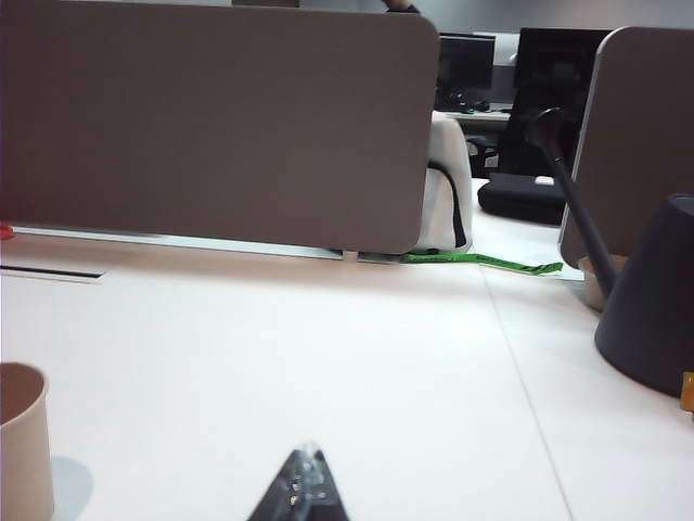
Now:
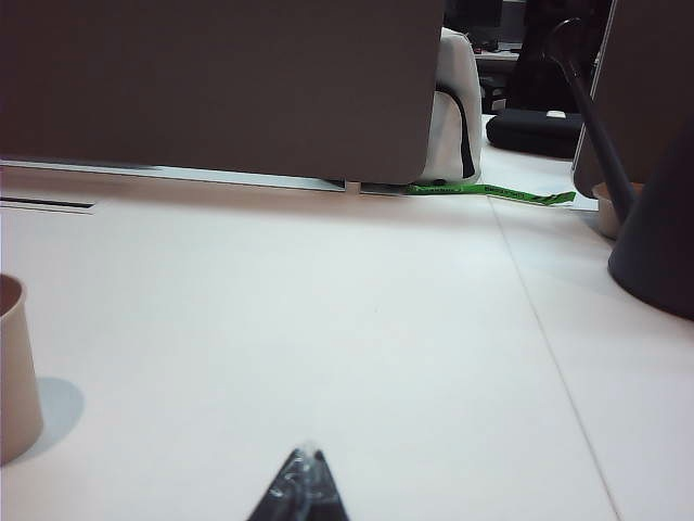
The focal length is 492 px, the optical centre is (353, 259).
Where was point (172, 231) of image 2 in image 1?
[177, 302]
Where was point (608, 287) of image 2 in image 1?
[594, 361]
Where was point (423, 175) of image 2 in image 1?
[417, 245]
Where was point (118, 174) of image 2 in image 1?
[126, 241]
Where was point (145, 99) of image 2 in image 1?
[156, 173]
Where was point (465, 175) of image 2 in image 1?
[458, 244]
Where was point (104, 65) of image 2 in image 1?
[118, 143]
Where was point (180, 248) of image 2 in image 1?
[184, 319]
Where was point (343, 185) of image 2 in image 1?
[341, 253]
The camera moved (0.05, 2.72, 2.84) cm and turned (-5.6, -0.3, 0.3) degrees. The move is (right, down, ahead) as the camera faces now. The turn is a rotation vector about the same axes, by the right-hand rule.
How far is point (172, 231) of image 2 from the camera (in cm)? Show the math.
In image 1: (177, 302)
Lens distortion: small
Without the rotation = (177, 302) rotated by (5.6, 0.3, -0.3) degrees = (181, 255)
Shift in y = 255 − 231 = 24 px
Pixels from centre = 255 − 259 = -4 px
Depth = (focal length × move down − pixels from centre × move ahead) ÷ shift = (492 × 2.72 − (-4) × 2.84) ÷ 24 = (1338.24 − (-11.36)) ÷ 24 = 1349.6 ÷ 24 = 56.2 cm
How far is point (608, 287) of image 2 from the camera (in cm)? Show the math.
In image 1: (594, 361)
Lens distortion: small
Without the rotation = (594, 361) rotated by (5.6, 0.3, -0.3) degrees = (594, 311)
Shift in y = 311 − 287 = 24 px
Pixels from centre = 311 − 259 = 52 px
Depth = (focal length × move down − pixels from centre × move ahead) ÷ shift = (492 × 2.72 − 52 × 2.84) ÷ 24 = (1338.24 − 147.68) ÷ 24 = 1190.56 ÷ 24 = 49.6 cm
